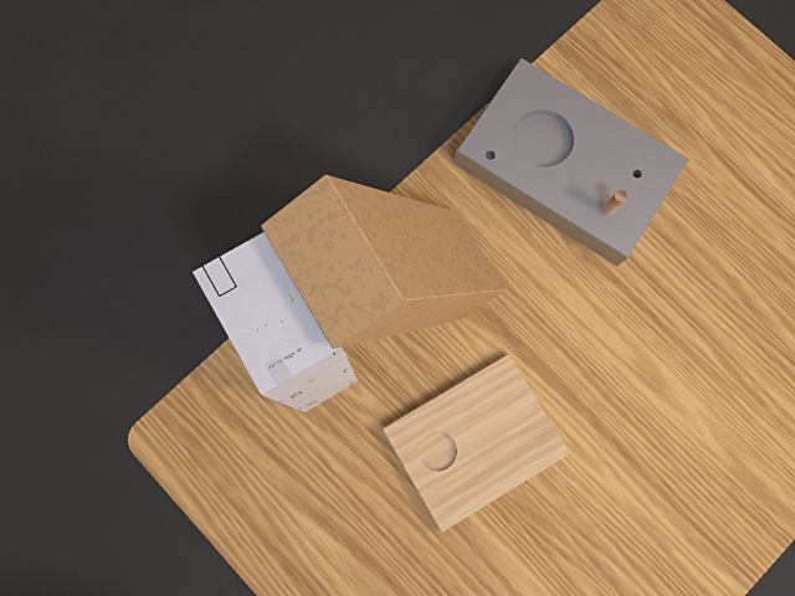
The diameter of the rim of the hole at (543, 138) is 3.2 cm.
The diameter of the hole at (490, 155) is 0.5 cm.
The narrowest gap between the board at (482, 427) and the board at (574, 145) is 7.3 cm.
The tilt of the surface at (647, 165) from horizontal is 1°.
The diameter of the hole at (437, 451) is 1.9 cm.
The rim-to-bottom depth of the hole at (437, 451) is 0.3 cm.
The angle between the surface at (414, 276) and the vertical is 25°.
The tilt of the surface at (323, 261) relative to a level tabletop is 25°.
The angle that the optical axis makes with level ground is 78°.
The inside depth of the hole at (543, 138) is 0.6 cm.
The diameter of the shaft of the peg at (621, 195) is 0.6 cm.
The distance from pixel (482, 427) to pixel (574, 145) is 15.4 cm.
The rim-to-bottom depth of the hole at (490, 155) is 0.6 cm.
